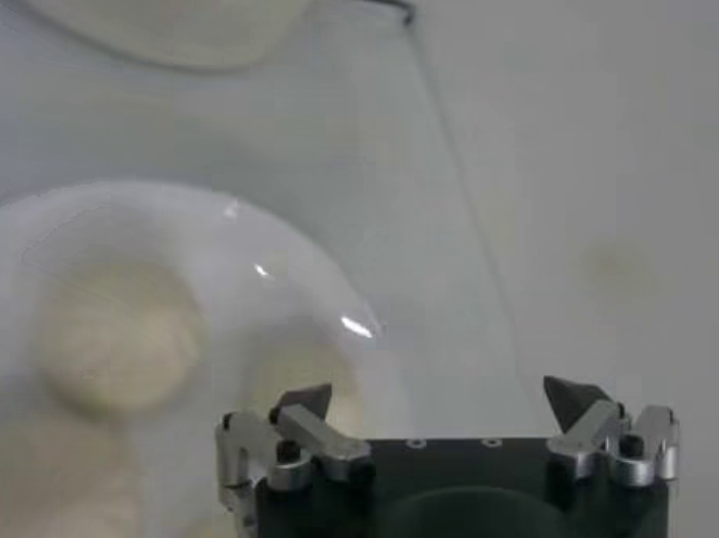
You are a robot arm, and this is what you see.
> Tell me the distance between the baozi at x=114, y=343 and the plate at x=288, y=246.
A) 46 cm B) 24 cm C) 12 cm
C)
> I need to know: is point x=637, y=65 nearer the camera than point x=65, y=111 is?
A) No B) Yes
A)
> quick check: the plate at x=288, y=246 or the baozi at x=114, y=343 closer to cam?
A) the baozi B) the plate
A)
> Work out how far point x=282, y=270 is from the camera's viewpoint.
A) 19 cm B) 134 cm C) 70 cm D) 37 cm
D)
